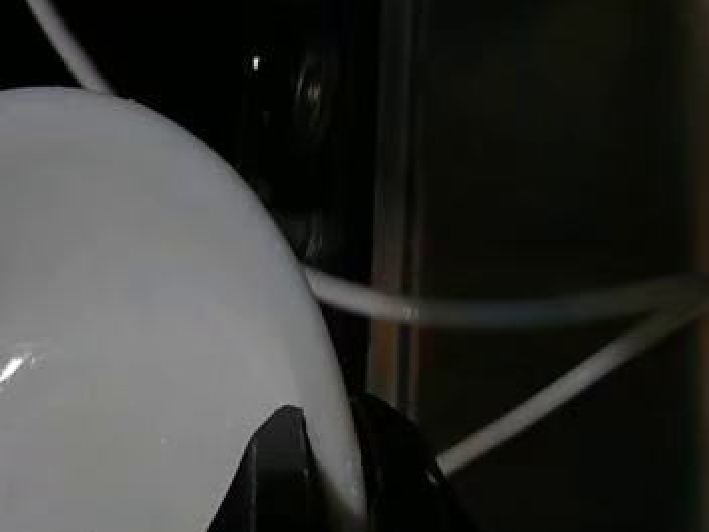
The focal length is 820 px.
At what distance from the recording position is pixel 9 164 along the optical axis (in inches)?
5.20

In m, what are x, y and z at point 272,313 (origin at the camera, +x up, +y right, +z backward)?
(-0.005, -0.010, -0.095)

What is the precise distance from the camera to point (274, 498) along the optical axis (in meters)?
0.077

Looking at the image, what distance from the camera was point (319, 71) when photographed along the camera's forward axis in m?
0.542

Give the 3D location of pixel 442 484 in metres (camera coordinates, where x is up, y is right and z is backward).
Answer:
(-0.022, 0.009, -0.082)

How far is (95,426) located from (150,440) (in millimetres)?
14

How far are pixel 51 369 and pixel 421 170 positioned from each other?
0.340 meters

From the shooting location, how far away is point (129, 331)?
13.5 cm

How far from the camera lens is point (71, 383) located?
14.3 centimetres

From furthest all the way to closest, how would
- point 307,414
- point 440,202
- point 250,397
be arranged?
point 440,202 → point 250,397 → point 307,414

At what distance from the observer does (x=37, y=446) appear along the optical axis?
143 mm

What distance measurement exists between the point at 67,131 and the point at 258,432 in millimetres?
59

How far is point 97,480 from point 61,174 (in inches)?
2.05

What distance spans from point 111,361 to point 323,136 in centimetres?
40.3

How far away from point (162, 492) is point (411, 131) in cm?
37.4

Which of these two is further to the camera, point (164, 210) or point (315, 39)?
point (315, 39)

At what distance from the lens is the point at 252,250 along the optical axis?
0.096 metres

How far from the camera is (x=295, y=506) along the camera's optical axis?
76 mm

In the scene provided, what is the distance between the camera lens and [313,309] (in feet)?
0.302

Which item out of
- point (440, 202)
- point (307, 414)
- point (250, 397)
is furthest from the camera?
point (440, 202)

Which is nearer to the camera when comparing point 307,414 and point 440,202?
point 307,414

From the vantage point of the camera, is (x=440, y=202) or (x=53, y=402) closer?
(x=53, y=402)

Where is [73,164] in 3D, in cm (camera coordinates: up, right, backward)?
(1.6, -4.4, -12.6)
